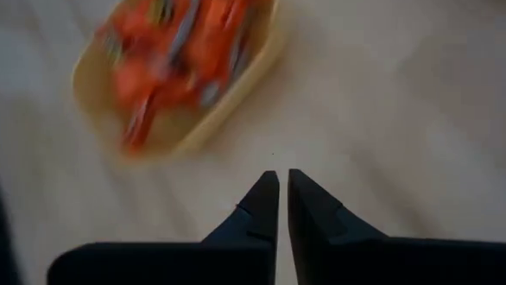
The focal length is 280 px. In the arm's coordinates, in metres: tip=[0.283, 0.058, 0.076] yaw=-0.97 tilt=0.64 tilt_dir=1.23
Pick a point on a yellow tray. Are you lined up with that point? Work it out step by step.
Yellow tray: pixel (186, 53)
Spot straight below the gripper: (316, 177)
Offset right in the picture ≈ -0.066 m
Offset up in the picture ≈ 0.074 m
Picture right, in the arm's axes = (cos(yaw), sin(yaw)) = (cos(-0.97), sin(-0.97)) = (0.565, -0.825)
Picture up, in the arm's axes = (-sin(yaw), cos(yaw)) = (0.825, 0.565)
Move = offset right × picture right + offset up × picture up = -0.066 × (0.565, -0.825) + 0.074 × (0.825, 0.565) = (0.024, 0.096) m
New position = tip + move = (0.283, 0.058) + (0.024, 0.096) = (0.307, 0.154) m
Length of the move = √(0.024² + 0.096²) = 0.099 m
Lined up (within 0.02 m)? 0.099 ≥ 0.02, so no
